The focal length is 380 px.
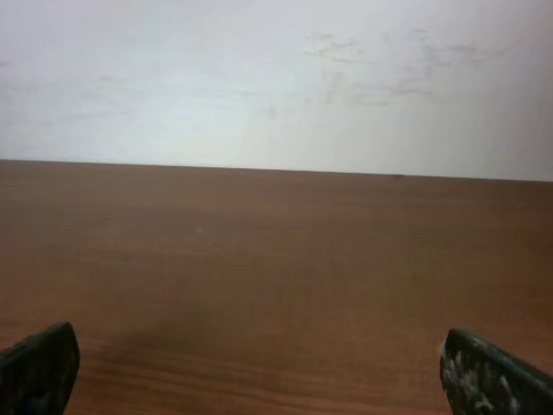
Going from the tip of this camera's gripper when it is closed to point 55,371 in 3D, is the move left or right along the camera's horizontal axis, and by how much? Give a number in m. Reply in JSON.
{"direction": "left", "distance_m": 0.046}

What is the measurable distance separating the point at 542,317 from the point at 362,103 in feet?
1.184

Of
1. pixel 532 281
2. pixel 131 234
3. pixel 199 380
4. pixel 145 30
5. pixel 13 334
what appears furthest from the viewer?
pixel 145 30

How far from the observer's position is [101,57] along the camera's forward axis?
0.579 metres

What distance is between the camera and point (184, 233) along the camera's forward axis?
45.9cm

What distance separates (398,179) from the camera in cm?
60.0

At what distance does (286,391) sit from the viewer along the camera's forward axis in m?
0.274

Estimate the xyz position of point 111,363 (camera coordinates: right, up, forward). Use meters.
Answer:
(-0.132, -0.124, 0.292)

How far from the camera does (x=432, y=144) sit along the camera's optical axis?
58.8 centimetres

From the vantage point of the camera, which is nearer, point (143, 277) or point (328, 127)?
point (143, 277)

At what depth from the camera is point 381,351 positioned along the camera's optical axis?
0.307m

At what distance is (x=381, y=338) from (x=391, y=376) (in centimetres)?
3.7

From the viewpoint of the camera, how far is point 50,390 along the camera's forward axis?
8.1 cm

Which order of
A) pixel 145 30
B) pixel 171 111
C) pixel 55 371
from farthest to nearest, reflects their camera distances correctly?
pixel 171 111
pixel 145 30
pixel 55 371

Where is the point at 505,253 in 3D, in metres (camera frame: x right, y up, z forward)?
(0.255, -0.051, 0.424)

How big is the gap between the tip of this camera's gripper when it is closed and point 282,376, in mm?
212

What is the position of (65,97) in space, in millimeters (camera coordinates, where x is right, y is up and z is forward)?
(-357, 186, 615)

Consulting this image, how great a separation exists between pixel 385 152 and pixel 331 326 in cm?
35.6

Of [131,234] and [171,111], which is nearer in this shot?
[131,234]

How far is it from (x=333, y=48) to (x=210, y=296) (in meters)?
0.390

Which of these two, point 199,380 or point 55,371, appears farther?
point 199,380

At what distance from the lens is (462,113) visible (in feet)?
1.845

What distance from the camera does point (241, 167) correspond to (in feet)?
2.100

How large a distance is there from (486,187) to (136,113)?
56.8 cm

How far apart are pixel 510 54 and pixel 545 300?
344 mm

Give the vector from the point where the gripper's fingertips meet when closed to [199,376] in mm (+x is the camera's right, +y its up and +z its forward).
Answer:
(-55, -95, 189)

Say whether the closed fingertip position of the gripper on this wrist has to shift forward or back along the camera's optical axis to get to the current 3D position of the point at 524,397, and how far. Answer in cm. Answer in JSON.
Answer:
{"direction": "back", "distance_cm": 2.7}
